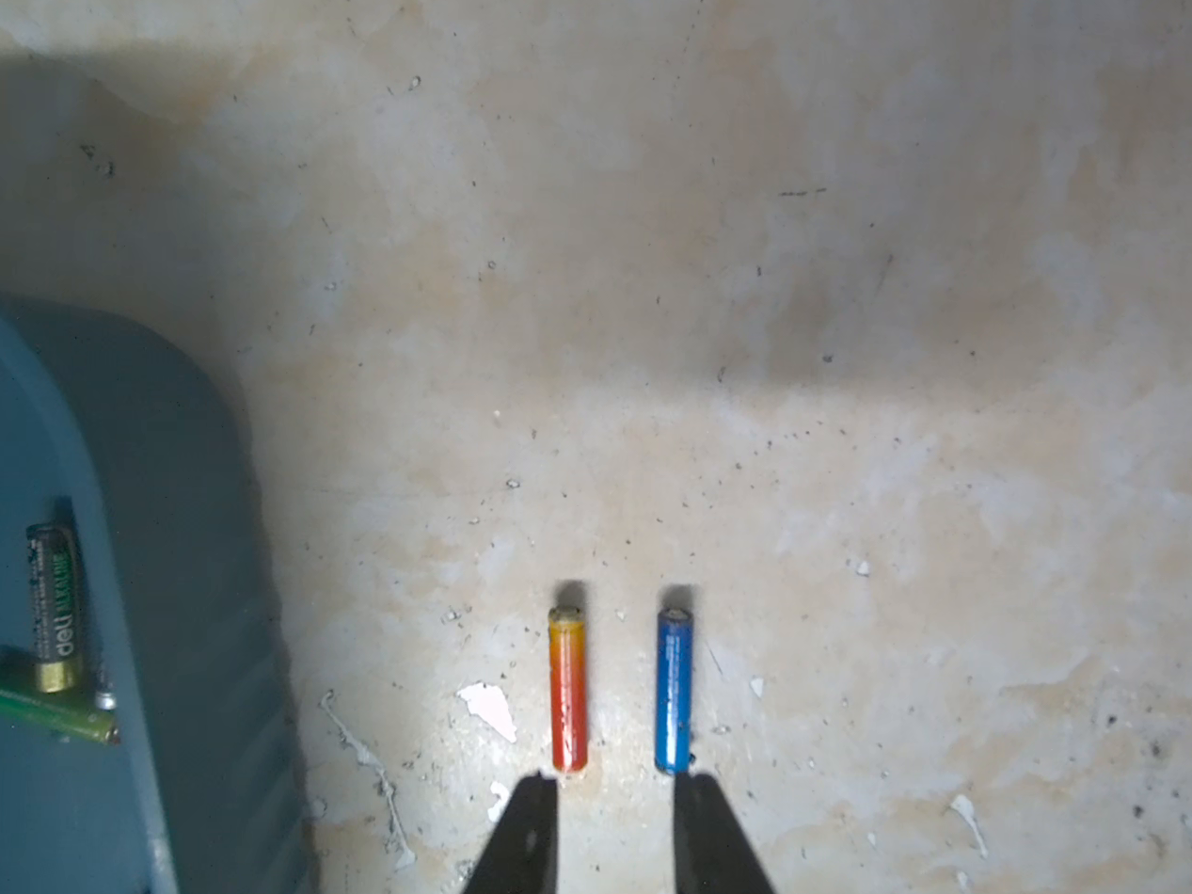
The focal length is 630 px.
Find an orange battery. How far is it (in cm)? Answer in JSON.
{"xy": [570, 692], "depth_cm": 17.5}
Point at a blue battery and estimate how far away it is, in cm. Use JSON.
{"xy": [675, 692], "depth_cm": 17.3}
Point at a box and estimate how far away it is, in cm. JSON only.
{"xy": [194, 582], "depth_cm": 13.9}
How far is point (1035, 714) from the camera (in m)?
0.18
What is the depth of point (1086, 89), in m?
0.16
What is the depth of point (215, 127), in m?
0.17
